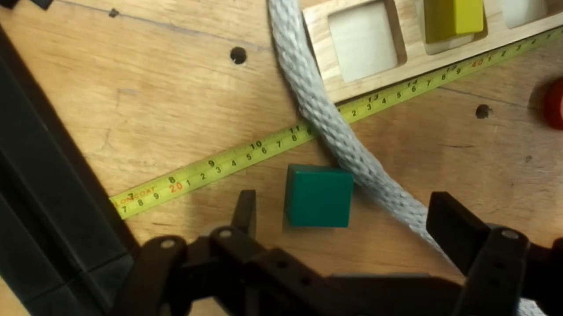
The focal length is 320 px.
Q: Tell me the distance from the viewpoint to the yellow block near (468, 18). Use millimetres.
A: 166 millimetres.
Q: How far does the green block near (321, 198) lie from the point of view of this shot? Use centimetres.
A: 17.8 centimetres.
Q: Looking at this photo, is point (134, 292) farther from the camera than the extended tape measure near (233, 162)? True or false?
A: False.
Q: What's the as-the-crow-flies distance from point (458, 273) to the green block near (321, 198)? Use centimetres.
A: 12.6 centimetres.
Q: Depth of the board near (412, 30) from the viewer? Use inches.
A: 7.1 inches.
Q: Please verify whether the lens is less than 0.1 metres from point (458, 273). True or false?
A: False.
